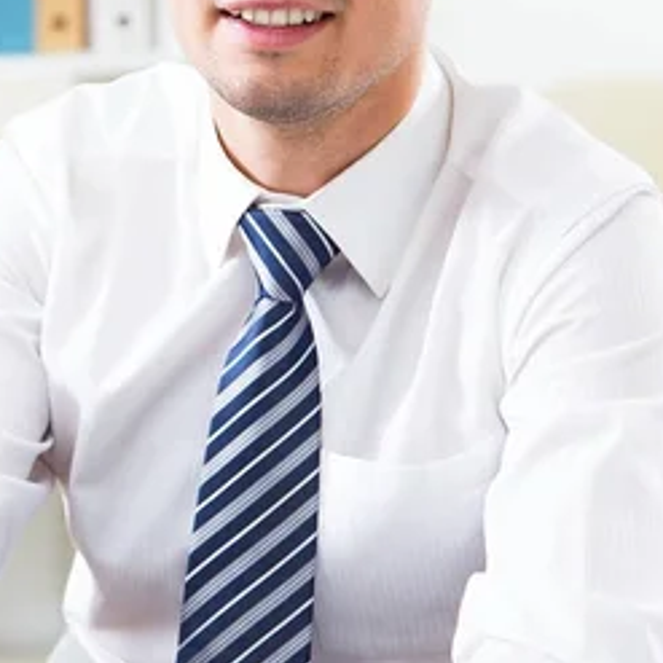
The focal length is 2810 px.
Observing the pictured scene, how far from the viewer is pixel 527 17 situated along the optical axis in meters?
4.93

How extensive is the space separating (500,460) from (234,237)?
223mm

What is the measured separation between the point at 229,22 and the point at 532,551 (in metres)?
0.36

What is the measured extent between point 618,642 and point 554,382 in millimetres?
182

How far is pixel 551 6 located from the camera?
495 centimetres

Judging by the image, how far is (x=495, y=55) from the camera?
490 centimetres

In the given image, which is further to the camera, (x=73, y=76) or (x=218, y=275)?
(x=73, y=76)

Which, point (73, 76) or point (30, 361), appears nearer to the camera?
point (30, 361)

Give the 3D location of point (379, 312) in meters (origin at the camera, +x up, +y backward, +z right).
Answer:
(0.01, -1.69, 0.03)

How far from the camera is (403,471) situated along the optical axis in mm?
1646

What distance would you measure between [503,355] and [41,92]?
2.55 metres

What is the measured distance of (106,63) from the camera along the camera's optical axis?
3.87m

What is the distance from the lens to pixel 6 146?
1845 mm

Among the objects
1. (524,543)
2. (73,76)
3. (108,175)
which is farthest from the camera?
(73,76)

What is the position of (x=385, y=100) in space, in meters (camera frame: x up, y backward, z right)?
(0.14, -1.73, 0.03)

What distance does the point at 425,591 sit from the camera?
1661 millimetres

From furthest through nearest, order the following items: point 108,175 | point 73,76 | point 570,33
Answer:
point 570,33, point 73,76, point 108,175

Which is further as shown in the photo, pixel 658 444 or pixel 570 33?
pixel 570 33

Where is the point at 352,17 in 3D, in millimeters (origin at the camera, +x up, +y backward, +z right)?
(184, -1644, 13)

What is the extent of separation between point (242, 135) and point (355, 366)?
168mm

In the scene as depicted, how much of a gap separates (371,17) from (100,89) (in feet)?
0.94

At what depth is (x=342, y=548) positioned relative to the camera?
1.65m

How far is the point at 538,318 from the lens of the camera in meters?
1.64
